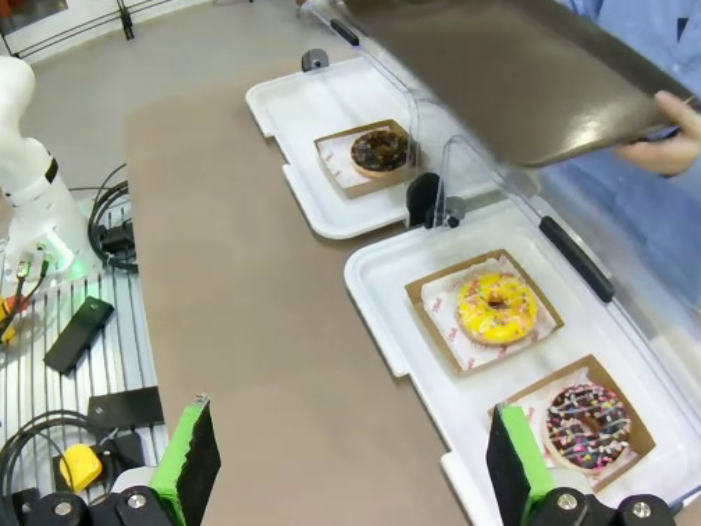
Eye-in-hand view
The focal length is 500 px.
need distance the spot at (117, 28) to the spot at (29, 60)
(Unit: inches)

Approx. 31.0 in.

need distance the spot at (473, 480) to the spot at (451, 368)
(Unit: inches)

Approx. 5.2 in.

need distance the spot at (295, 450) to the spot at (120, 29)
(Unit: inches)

Approx. 160.9 in.

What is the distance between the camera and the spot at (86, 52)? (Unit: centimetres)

Approx. 329.4 cm.

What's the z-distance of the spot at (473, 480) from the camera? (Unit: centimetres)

Approx. 44.2 cm.

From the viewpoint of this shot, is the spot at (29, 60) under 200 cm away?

No.

